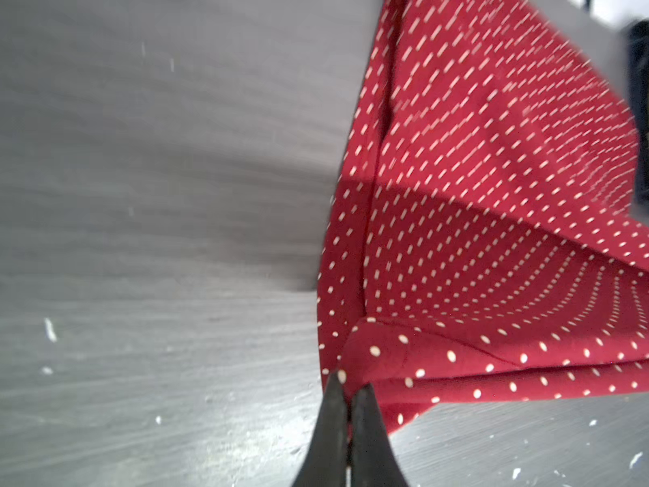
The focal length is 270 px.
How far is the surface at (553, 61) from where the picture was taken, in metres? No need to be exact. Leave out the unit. 0.29
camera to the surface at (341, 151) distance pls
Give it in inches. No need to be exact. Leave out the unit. 8
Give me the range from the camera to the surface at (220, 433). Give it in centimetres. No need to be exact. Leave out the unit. 17
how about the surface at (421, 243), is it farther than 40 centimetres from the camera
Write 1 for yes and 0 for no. 0
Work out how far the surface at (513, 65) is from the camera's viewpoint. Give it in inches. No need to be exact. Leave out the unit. 10
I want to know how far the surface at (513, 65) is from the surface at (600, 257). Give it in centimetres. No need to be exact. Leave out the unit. 20
